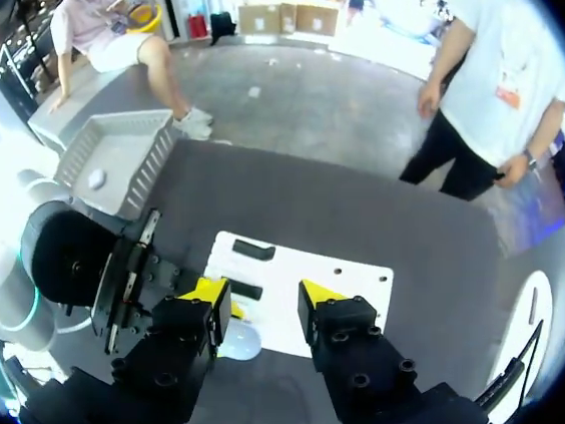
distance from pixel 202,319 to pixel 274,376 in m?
0.258 m
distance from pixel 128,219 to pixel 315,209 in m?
0.334 m
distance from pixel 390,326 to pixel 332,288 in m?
0.124 m
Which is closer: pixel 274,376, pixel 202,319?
pixel 202,319
